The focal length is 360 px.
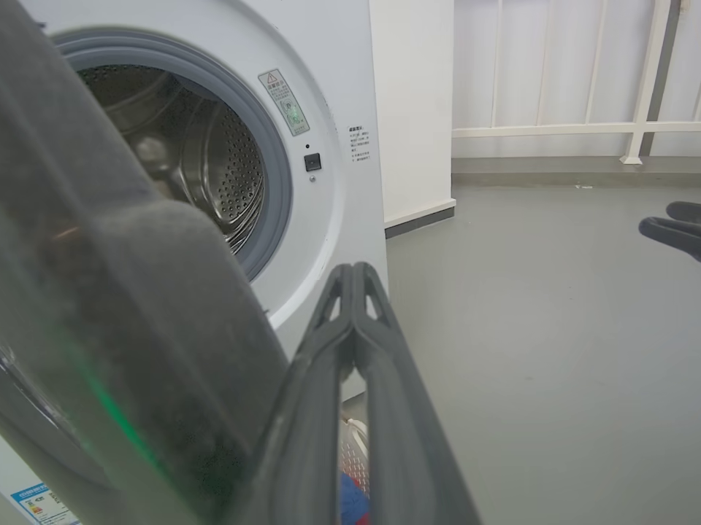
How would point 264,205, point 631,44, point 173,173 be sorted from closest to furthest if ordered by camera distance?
point 264,205
point 173,173
point 631,44

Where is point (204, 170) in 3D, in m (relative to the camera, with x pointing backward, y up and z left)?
(-0.797, 0.205, 0.325)

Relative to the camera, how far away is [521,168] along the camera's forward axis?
5.559 feet

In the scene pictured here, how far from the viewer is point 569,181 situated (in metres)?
1.605

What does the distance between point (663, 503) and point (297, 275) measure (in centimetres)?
63.3

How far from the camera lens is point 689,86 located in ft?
4.580

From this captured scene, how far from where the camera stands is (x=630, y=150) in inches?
61.96

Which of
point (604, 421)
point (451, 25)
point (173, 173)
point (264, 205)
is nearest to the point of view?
point (264, 205)

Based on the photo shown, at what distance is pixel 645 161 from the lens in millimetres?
1567

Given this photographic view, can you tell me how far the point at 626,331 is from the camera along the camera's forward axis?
791 millimetres

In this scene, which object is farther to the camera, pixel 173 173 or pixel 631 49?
pixel 631 49

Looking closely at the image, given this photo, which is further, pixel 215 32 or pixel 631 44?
pixel 631 44

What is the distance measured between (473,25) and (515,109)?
442 millimetres

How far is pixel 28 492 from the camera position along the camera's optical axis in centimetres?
47.7

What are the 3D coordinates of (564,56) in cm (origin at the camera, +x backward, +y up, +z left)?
(-151.9, 92.5, -95.9)

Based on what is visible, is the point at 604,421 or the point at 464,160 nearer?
the point at 604,421

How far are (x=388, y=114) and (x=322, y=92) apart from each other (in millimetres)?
765

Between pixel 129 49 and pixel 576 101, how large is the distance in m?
1.861

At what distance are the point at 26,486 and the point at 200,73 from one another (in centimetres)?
58.7

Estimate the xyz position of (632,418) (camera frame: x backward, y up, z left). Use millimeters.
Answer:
(-615, -279, -503)

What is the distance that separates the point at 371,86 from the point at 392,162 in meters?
0.763

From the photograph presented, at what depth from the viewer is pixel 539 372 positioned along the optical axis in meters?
0.728

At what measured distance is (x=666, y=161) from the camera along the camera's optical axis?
1.549 meters
